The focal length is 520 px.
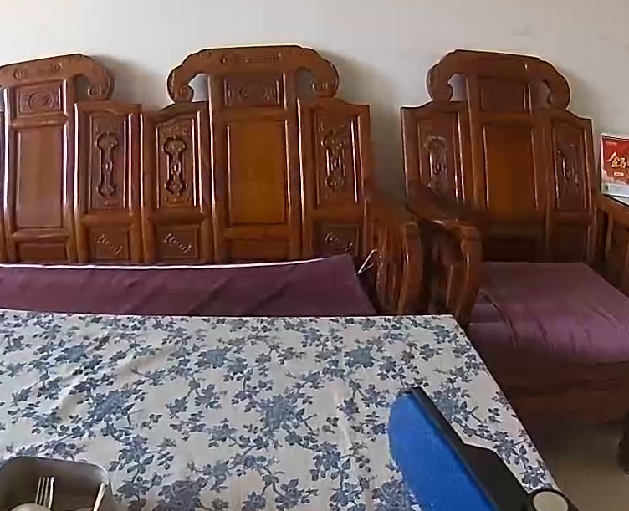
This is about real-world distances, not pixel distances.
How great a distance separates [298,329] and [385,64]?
1.00 m

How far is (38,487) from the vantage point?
1.444 ft

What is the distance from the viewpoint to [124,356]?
0.77 metres

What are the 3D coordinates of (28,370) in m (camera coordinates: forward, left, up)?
(0.696, 0.436, -0.183)

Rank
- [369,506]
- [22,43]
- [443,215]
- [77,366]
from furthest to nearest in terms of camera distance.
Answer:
[22,43] → [443,215] → [77,366] → [369,506]

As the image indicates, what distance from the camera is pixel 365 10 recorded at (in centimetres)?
148.7

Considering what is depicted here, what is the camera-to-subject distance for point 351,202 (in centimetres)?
154.1

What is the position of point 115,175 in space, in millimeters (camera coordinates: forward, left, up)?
(1495, 610, 252)

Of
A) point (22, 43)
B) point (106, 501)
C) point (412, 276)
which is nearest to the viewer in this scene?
point (106, 501)

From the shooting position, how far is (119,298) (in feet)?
4.06

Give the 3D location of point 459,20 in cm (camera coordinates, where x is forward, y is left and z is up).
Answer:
(150.5, -50.7, 73.7)

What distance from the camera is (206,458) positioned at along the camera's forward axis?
559 millimetres

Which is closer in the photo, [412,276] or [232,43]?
[412,276]

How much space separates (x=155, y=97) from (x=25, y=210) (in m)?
0.57

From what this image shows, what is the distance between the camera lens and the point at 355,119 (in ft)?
5.00

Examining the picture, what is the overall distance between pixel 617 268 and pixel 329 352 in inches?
43.79

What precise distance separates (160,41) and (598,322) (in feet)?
4.86

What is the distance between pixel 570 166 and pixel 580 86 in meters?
0.30

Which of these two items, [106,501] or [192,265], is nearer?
[106,501]

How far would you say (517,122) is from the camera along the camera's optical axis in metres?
1.54

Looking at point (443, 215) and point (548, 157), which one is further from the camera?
point (548, 157)

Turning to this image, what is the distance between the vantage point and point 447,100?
1535 mm

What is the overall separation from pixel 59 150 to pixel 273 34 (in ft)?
2.55
